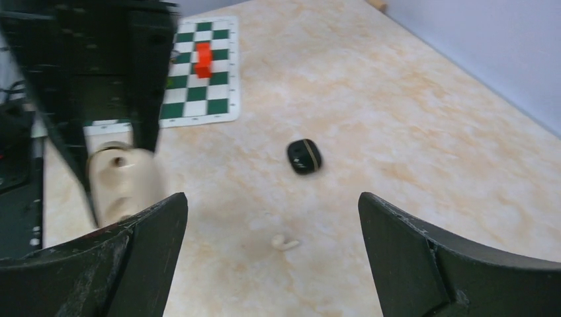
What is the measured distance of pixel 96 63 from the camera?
16.0 centimetres

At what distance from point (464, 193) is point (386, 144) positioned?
120 millimetres

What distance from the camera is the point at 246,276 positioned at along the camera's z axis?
0.321m

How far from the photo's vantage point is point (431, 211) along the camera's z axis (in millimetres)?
360

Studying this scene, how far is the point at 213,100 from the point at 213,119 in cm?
4.5

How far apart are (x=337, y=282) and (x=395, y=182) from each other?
15.8cm

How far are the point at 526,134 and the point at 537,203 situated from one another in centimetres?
12.3

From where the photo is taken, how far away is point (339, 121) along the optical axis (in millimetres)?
454

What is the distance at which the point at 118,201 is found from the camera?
15.4 cm

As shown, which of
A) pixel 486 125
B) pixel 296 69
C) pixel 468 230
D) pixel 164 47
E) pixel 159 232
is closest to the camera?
pixel 159 232

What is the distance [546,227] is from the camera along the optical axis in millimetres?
343

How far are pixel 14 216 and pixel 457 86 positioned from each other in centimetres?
69.8

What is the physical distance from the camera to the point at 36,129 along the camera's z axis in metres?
0.457

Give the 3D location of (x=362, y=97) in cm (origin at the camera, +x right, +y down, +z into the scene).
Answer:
(13.8, -10.7, 48.5)

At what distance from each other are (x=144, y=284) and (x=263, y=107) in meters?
0.401

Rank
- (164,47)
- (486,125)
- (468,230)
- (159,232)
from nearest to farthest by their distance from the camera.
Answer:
1. (159,232)
2. (164,47)
3. (468,230)
4. (486,125)

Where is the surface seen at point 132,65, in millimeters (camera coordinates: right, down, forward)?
(-79, -51, 152)

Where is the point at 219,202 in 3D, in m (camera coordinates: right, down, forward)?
(-0.080, 0.055, 0.377)

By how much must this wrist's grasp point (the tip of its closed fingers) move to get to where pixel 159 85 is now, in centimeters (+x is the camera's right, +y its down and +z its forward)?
(-6.6, -6.4, 1.5)

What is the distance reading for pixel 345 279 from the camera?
1.037ft

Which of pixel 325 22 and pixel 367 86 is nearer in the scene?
pixel 367 86

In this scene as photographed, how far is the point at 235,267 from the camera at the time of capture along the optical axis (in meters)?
0.328

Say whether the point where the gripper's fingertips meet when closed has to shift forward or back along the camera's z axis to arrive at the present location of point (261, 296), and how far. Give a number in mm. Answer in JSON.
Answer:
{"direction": "forward", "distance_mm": 160}

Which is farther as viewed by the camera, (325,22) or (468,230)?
(325,22)

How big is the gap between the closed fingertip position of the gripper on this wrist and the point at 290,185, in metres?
0.240

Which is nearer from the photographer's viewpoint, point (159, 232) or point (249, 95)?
point (159, 232)

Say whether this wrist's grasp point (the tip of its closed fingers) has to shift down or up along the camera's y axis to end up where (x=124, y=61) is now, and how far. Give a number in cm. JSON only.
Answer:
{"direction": "up", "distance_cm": 7.9}
